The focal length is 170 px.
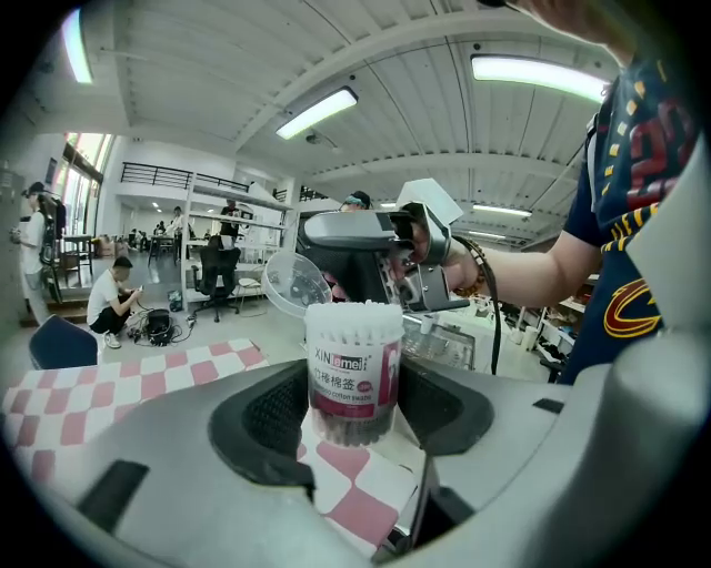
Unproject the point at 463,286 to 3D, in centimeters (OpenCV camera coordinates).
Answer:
(14.0, 0.8, 19.1)

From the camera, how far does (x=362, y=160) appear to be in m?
2.81

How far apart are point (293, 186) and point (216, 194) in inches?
69.51

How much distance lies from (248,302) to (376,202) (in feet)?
14.92

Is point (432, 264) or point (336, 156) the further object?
point (336, 156)

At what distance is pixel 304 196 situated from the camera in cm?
649.4

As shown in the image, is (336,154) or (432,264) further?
(336,154)

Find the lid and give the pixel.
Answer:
[294,282]

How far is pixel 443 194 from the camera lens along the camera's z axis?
0.18 m

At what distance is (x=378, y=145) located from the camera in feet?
7.47

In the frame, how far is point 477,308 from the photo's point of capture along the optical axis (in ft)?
4.45

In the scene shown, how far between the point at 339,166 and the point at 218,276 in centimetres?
310.5

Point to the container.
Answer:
(353, 373)

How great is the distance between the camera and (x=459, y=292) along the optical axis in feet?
0.66

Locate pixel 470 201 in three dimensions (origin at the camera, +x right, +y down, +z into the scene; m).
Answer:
(2.932, -1.986, 3.479)

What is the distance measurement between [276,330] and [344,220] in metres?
2.36

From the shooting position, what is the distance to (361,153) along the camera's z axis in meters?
2.59

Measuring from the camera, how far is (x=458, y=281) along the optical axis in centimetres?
18.1

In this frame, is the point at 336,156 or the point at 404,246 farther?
the point at 336,156
